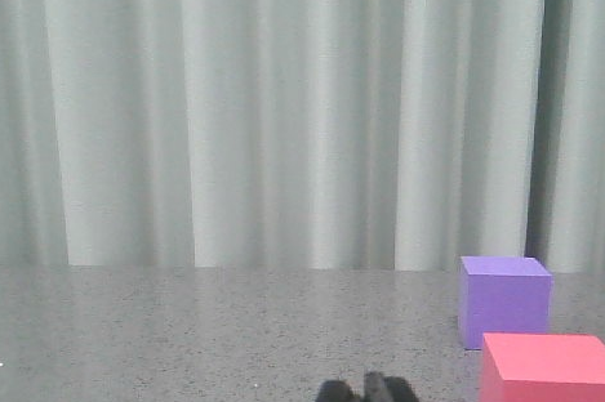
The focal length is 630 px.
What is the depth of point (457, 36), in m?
0.668
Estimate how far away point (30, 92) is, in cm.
69.8
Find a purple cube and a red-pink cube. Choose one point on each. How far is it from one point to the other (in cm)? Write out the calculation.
Purple cube: at (505, 291), depth ≈ 46.7 cm
Red-pink cube: at (559, 396), depth ≈ 27.9 cm
Offset across the image ≈ 4.6 cm
Depth offset = 46.7 - 27.9 = 18.8 cm
Straight-line distance = √(offset across the image² + depth offset²) = √(4.6² + 18.8²) = 19.4 cm
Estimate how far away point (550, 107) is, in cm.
68.9
